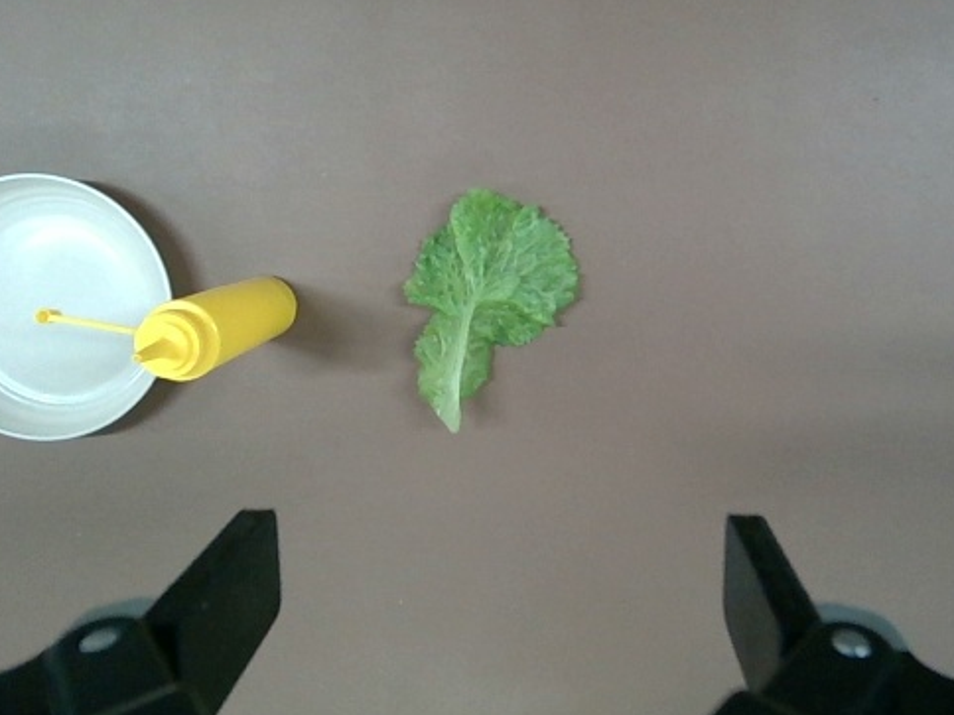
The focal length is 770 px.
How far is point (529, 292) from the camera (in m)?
0.561
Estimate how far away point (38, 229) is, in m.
0.570
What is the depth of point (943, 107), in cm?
56.3
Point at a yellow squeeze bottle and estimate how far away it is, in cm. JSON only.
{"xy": [188, 335], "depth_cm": 42.7}
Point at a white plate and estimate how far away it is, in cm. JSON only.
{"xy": [22, 243], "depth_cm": 57.1}
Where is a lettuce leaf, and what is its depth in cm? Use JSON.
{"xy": [495, 276], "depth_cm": 55.8}
